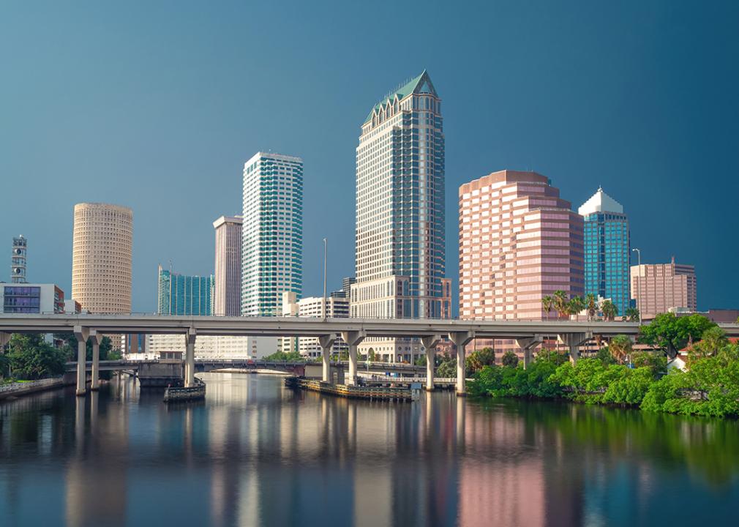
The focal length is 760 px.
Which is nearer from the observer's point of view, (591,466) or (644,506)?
(644,506)

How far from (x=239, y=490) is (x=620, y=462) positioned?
35.8 m

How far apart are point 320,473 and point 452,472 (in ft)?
37.6

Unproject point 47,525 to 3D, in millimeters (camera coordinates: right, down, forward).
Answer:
(-19963, 16247, 47125)

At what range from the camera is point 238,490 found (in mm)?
57062

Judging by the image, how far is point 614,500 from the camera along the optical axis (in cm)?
5503

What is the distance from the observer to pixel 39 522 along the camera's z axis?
47906 millimetres

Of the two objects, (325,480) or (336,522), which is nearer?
(336,522)

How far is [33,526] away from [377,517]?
21454 mm

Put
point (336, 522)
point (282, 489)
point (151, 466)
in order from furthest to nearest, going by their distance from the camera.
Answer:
point (151, 466), point (282, 489), point (336, 522)

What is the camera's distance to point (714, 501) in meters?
54.8

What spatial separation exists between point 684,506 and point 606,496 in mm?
5343

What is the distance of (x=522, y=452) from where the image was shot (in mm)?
77062

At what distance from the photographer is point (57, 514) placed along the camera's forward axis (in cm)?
4938

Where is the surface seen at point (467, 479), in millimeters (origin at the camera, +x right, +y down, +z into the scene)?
(8096, 17728, 62594)

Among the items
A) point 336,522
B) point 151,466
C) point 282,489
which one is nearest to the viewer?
point 336,522

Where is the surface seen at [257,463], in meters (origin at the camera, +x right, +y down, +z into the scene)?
(-10.15, 18.20, 69.19)

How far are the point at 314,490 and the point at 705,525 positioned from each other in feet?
88.9

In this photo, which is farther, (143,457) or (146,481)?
(143,457)

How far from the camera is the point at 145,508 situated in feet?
169

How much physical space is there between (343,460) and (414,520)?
23.9 meters

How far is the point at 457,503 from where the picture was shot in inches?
2093

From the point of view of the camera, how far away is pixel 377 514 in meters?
49.9
